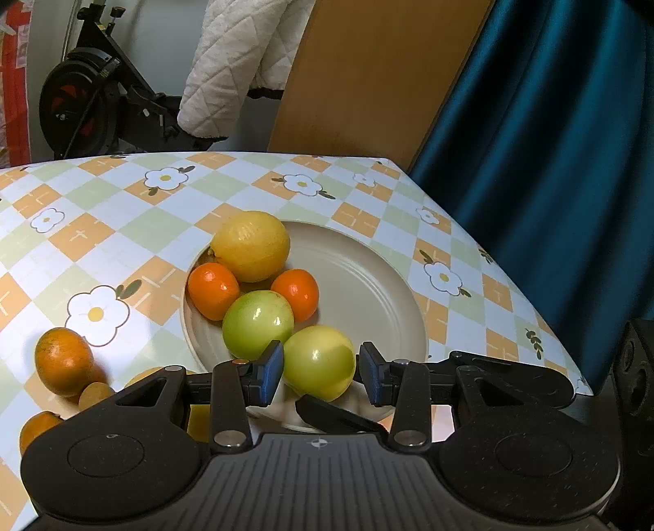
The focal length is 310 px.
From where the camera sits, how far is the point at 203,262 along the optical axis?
0.23 metres

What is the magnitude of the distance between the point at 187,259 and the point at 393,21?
21.21 inches

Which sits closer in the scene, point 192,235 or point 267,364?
point 267,364

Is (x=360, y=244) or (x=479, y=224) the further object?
(x=479, y=224)

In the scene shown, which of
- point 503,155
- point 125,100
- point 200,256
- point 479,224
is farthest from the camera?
point 125,100

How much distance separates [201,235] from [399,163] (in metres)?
0.49

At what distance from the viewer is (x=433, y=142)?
56.4cm

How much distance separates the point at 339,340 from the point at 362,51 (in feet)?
1.77

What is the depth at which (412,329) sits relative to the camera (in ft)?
0.82

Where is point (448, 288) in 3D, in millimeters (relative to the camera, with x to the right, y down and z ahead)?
(151, 13, 339)

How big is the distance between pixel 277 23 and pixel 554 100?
0.61m

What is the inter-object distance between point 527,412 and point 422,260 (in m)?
0.32

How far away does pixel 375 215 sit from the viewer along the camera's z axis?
0.40 metres

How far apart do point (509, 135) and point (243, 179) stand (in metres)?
0.47

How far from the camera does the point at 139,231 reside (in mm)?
255

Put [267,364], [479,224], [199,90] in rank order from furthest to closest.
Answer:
[199,90] → [479,224] → [267,364]

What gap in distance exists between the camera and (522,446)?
48 mm

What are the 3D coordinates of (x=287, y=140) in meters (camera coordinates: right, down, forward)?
(-0.070, -0.287, 0.597)

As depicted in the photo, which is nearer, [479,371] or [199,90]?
[479,371]

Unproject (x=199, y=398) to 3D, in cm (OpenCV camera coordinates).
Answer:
(-4.2, 4.2, 9.4)

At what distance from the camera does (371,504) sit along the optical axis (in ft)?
0.14

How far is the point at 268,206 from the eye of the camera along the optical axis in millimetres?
341

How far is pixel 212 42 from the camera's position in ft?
1.74
